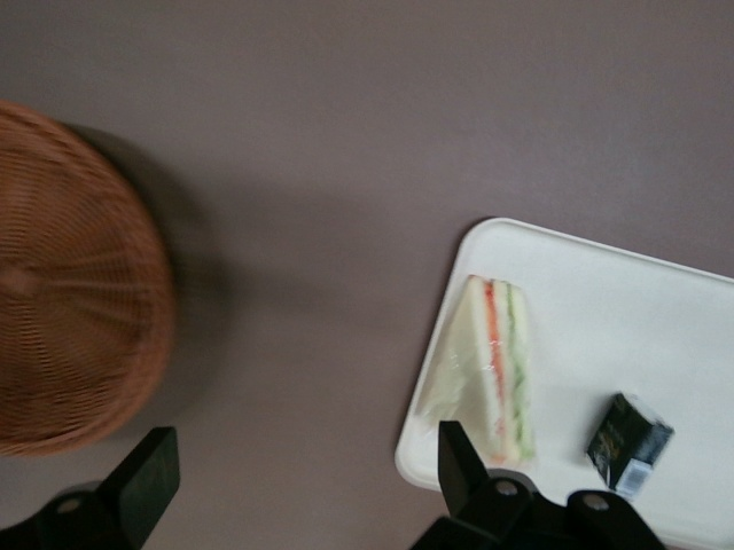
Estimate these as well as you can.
Could you estimate how far the sandwich at (487, 372) is from the camera? Answer: It's 394 mm away.
how far the round reddish-brown basket at (69, 288) from the small dark packet at (629, 440) Answer: ~512 mm
How far from the camera would you say the cream tray at (619, 332) is? Answer: Approximately 407 mm.
How far into the scene is the small dark packet at (629, 440), counting from the camera? Answer: Close to 393 mm.
Estimate the camera's range to point (200, 134). Answer: Maybe 370 mm.
